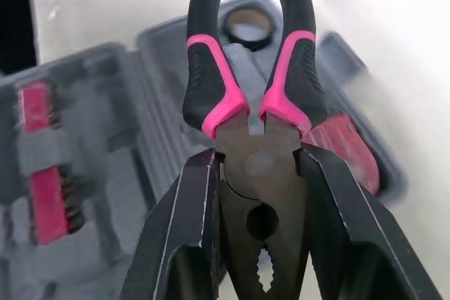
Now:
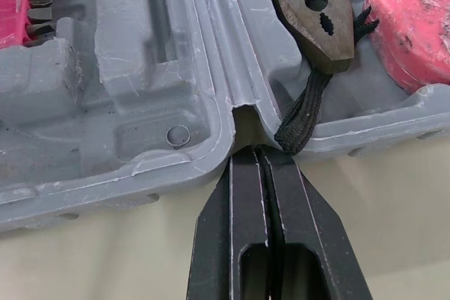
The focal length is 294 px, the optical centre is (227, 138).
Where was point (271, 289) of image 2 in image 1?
on the gripper
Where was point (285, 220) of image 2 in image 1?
on the gripper
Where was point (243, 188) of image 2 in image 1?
on the gripper
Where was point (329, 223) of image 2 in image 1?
on the gripper
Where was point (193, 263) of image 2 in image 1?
on the gripper
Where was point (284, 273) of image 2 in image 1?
on the gripper
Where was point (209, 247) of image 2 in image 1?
on the gripper
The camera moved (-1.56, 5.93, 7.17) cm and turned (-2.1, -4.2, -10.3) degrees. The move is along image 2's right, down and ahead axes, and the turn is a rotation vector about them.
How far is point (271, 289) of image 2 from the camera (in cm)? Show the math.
Match in image 1: it moves with the camera, so can't triangulate
Estimated depth ≈ 6.1 cm
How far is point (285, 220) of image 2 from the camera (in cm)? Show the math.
Match in image 1: it moves with the camera, so can't triangulate
Estimated depth ≈ 6.0 cm
